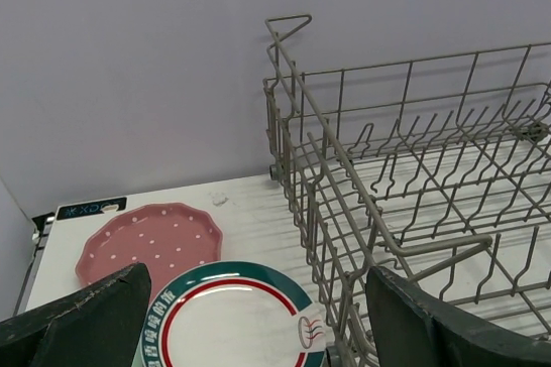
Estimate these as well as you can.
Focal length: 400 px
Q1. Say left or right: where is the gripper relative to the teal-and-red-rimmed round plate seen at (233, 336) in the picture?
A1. right

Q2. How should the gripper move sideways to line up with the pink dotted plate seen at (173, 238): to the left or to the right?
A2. left

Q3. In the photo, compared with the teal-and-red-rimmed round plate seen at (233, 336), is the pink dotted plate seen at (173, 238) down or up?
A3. up

